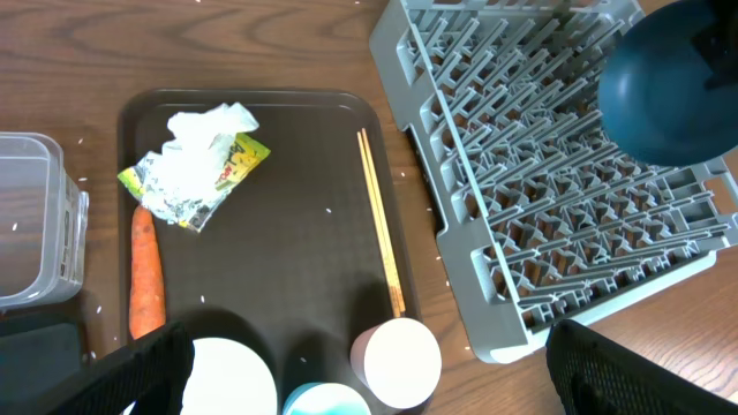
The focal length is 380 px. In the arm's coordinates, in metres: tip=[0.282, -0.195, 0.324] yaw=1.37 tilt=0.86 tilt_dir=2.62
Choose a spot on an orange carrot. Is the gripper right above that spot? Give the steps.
Orange carrot: pixel (147, 317)
Spot straight below the gripper: (259, 341)
Offset right in the image ≈ -0.104 m
Offset up in the image ≈ 0.020 m
Image right, in the arm's axes = (cos(yaw), sin(yaw)) = (cos(1.37), sin(1.37)) = (0.199, 0.980)
Image up, in the arm's axes = (-sin(yaw), cos(yaw)) = (-0.980, 0.199)
Move = offset right × image right + offset up × image up = -0.104 × (0.199, 0.980) + 0.020 × (-0.980, 0.199) = (-0.040, -0.098) m
New position = tip + move = (0.282, -0.195) + (-0.040, -0.098) = (0.242, -0.293) m
Length of the move = √((-0.040)² + (-0.098)²) = 0.106 m
Lined up (within 0.02 m)? 0.106 ≥ 0.02, so no
